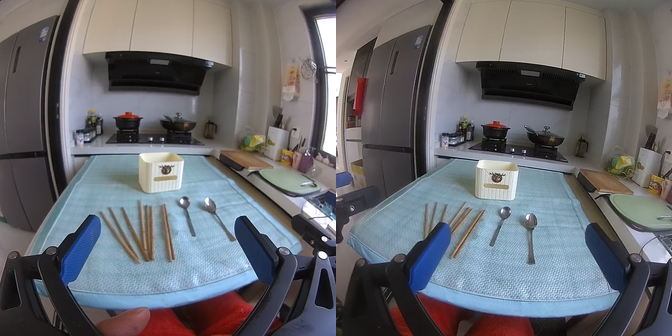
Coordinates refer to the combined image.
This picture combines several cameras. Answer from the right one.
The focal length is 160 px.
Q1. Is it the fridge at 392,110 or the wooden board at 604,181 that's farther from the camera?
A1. The fridge

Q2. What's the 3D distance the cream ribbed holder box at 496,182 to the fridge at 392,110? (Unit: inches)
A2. Approximately 45.0 in

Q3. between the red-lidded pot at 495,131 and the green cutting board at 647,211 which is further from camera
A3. The red-lidded pot

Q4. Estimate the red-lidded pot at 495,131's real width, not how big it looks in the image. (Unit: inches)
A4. Approximately 8.1 in

